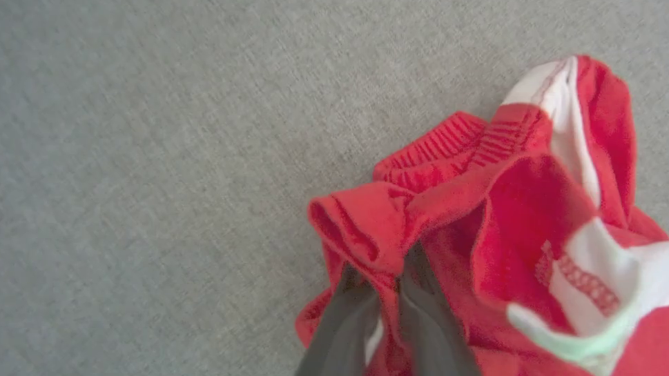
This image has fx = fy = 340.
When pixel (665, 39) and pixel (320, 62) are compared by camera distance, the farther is pixel (665, 39).
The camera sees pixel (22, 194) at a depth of 13 centimeters.
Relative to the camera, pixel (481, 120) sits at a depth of 13 centimeters.
